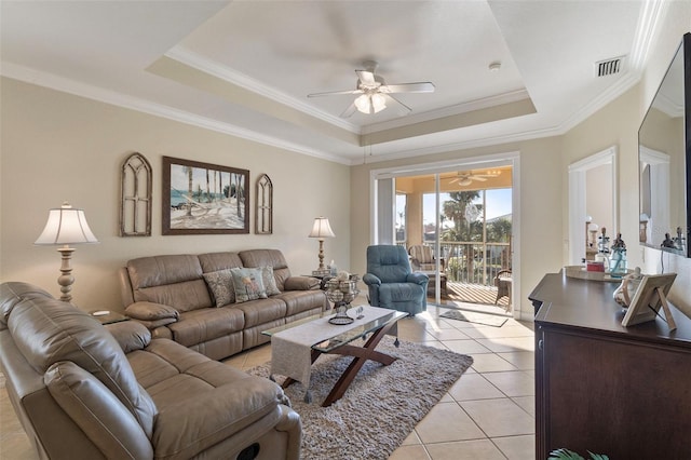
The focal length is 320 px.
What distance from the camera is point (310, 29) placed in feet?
8.34

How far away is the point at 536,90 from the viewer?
2980mm

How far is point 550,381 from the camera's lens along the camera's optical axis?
4.23 ft

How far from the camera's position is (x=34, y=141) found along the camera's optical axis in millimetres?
2680

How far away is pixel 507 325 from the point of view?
4180 millimetres

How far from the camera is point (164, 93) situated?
3.11m

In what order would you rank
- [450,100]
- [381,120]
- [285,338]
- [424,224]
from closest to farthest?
[285,338], [450,100], [381,120], [424,224]

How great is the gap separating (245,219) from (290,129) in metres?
1.33

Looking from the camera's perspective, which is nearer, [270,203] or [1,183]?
[1,183]

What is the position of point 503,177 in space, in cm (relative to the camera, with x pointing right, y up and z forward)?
(296, 98, 603)

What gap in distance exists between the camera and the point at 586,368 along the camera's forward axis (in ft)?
4.04

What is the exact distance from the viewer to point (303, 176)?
16.9 feet

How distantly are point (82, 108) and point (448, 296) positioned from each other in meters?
5.70

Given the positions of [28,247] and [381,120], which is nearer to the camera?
[28,247]

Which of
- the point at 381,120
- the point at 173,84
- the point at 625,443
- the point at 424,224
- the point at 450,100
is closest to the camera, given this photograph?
the point at 625,443

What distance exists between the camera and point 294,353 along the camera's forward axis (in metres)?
2.31

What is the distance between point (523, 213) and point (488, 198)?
1416 millimetres

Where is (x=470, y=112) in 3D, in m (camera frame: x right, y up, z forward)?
(1.57, 1.47, 4.04)

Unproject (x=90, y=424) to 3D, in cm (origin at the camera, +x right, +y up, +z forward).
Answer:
(-73, -55, 92)

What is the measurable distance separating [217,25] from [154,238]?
2.20 m

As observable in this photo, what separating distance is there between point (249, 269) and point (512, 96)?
3643 millimetres

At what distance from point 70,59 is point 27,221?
4.44 ft
